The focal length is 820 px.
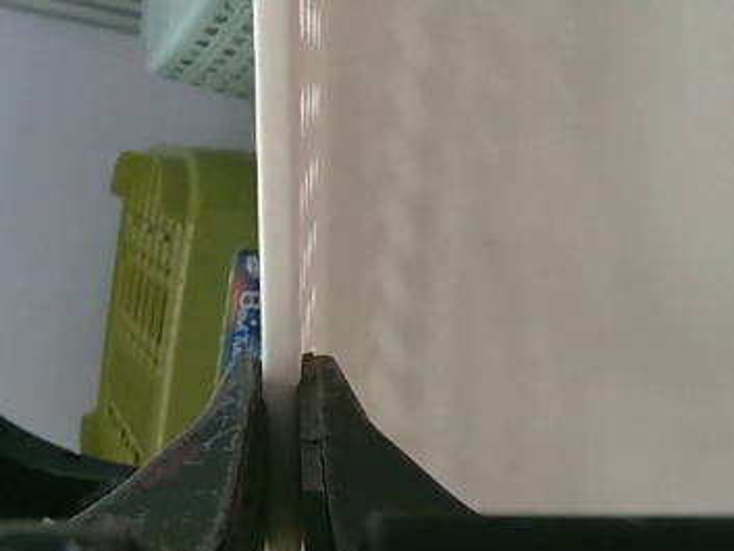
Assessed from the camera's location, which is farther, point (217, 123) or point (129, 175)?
point (217, 123)

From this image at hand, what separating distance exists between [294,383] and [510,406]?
109mm

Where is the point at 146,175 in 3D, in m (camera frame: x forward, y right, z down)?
(0.770, -0.212, -0.096)

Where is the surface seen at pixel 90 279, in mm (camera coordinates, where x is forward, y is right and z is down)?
(900, -312, 4)

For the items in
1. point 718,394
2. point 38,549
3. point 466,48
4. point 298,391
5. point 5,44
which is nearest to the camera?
point 38,549

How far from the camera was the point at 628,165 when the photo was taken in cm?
21.1

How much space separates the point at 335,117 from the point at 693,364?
116mm

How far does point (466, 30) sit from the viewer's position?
0.655 feet

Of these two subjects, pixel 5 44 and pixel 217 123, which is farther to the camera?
pixel 217 123

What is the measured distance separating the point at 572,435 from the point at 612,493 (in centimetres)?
2.1

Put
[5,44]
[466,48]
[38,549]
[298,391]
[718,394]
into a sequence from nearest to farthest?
1. [38,549]
2. [298,391]
3. [466,48]
4. [718,394]
5. [5,44]

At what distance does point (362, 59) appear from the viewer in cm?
19.6

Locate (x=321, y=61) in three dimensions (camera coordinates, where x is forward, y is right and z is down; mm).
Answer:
(193, -11, -51)

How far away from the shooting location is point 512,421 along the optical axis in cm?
22.0

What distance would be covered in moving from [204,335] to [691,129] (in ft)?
1.648

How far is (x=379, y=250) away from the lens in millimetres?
205

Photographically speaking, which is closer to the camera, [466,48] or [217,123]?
[466,48]

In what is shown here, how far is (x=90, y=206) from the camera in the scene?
908 mm

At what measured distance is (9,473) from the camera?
329 millimetres

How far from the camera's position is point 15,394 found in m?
0.852

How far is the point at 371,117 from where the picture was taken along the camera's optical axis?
0.199 meters
